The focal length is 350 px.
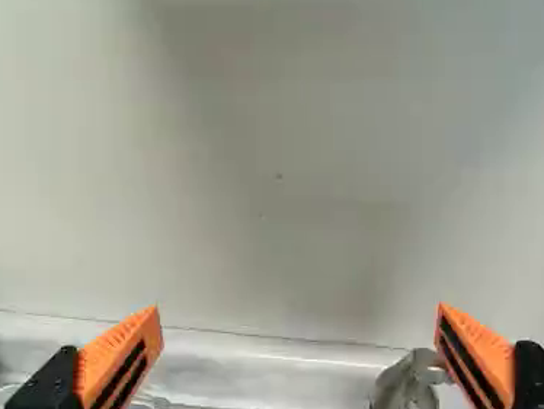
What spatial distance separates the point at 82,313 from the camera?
0.427 m

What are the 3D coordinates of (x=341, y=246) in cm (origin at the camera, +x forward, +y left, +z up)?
(30.1, -6.1, -3.8)

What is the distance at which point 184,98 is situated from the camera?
0.843 ft

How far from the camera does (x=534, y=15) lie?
191 mm

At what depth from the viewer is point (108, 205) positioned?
1.066 ft

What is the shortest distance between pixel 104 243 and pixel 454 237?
32.6cm

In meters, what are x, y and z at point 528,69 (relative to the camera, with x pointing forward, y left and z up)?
(0.204, -0.154, 0.081)

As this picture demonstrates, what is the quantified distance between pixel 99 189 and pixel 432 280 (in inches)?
12.13

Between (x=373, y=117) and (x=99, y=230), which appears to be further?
(x=99, y=230)

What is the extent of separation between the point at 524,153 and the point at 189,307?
341 millimetres

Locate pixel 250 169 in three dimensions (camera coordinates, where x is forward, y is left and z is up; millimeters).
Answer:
(277, 16, 26)

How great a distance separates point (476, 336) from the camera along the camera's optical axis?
13.6 cm

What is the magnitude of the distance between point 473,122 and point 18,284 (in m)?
0.495

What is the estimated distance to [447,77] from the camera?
216 mm

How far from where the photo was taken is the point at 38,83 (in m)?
0.273

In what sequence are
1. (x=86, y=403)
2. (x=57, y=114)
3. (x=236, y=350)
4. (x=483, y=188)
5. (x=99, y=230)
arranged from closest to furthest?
(x=86, y=403)
(x=483, y=188)
(x=57, y=114)
(x=99, y=230)
(x=236, y=350)

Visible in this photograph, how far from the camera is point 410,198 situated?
0.865ft

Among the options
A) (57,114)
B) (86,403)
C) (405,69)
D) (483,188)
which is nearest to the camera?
(86,403)

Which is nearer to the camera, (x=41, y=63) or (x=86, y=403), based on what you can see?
(x=86, y=403)

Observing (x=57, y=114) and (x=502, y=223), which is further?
(x=57, y=114)

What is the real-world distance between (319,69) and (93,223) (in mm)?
251

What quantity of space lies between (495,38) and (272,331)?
326 millimetres

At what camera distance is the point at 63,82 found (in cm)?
26.9
